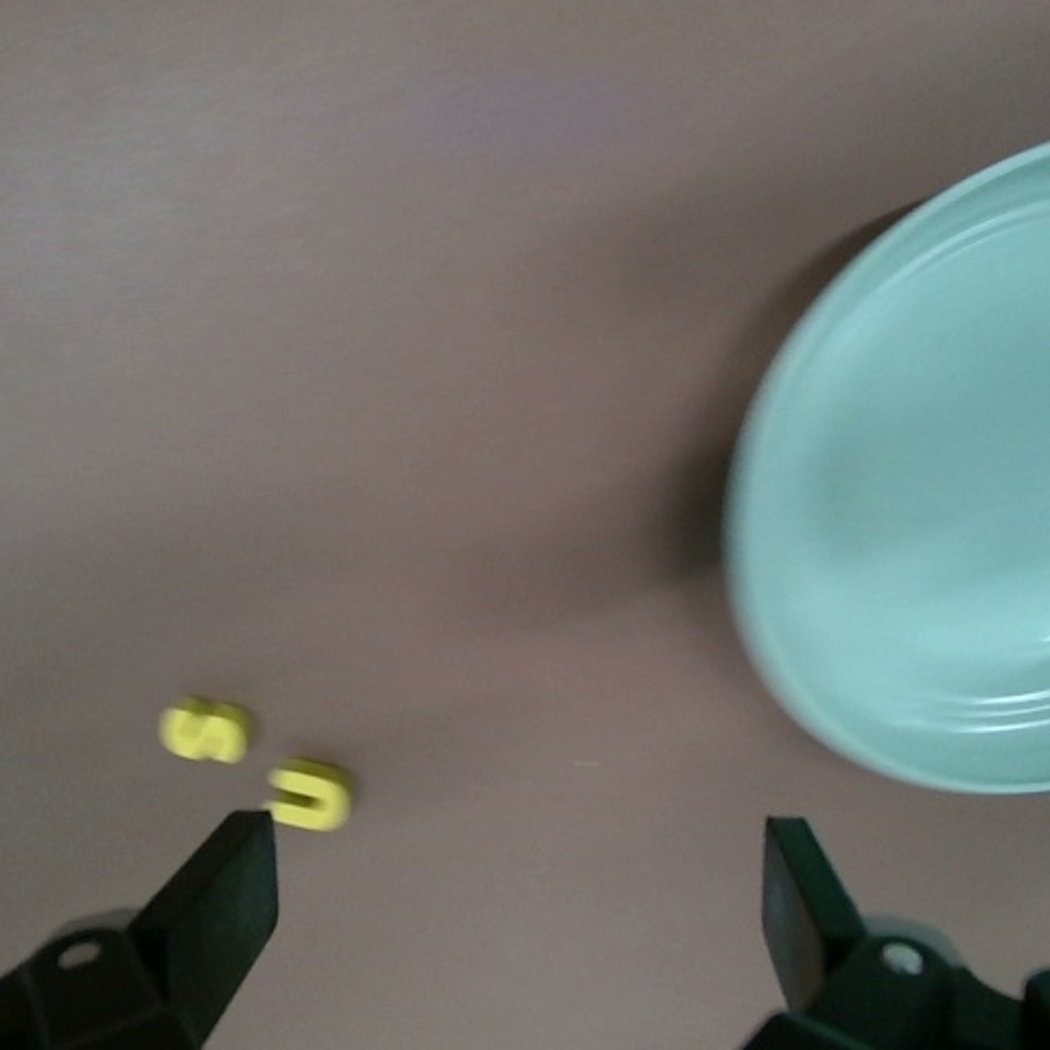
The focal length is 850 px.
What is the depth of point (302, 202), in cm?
22.7
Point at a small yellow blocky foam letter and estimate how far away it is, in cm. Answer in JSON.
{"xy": [311, 799], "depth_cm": 29.8}
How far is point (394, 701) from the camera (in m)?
0.287
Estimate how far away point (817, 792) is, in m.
0.306
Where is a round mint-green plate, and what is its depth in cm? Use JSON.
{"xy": [983, 602], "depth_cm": 27.2}
